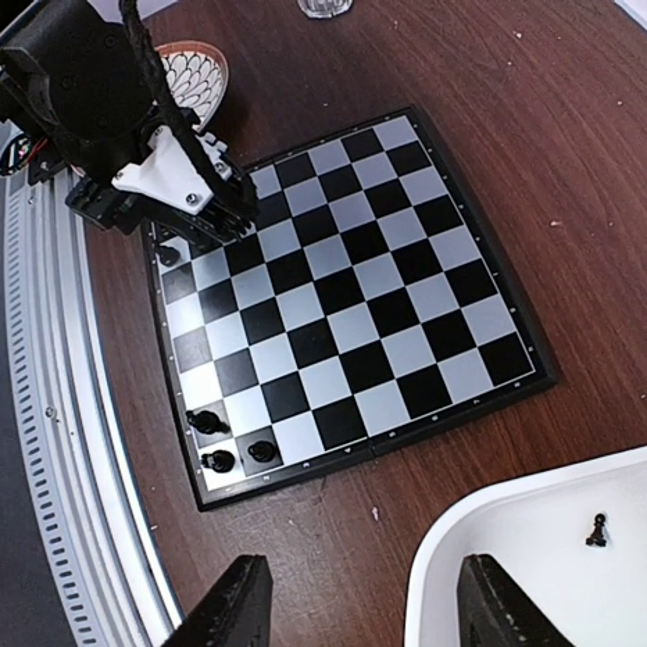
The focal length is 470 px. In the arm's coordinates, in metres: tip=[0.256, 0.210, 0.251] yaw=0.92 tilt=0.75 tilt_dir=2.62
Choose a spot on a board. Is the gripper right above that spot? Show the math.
Board: at (364, 325)
Spot straight below the gripper: (405, 514)
Gap right in the picture ~ -0.026 m
Gap up in the picture ~ 0.138 m
Picture right, in the arm's axes = (cos(yaw), sin(yaw)) = (cos(0.92), sin(0.92)) = (0.606, 0.796)
Picture up, in the arm's axes = (-sin(yaw), cos(yaw)) = (-0.796, 0.606)
Move = gap right * picture right + gap up * picture up = -0.026 * (0.606, 0.796) + 0.138 * (-0.796, 0.606) = (-0.126, 0.063) m
Target = tip + move = (0.256, 0.210) + (-0.126, 0.063) = (0.130, 0.273) m
Distance to move = sqrt((-0.126)**2 + 0.063**2) = 0.141 m
Lined up (within 0.02 m)? 0.141 >= 0.02, so no
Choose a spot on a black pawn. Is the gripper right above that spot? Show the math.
Black pawn: at (218, 461)
Spot straight below the gripper: (405, 514)
Gap right in the picture ~ -0.133 m
Gap up in the picture ~ 0.038 m
Picture right, in the arm's axes = (cos(yaw), sin(yaw)) = (cos(0.92), sin(0.92)) = (0.606, 0.796)
Picture up, in the arm's axes = (-sin(yaw), cos(yaw)) = (-0.796, 0.606)
Move = gap right * picture right + gap up * picture up = -0.133 * (0.606, 0.796) + 0.038 * (-0.796, 0.606) = (-0.111, -0.083) m
Target = tip + move = (0.256, 0.210) + (-0.111, -0.083) = (0.145, 0.127) m
Distance to move = sqrt((-0.111)**2 + (-0.083)**2) = 0.139 m
Lined up (within 0.02 m)? 0.139 >= 0.02, so no
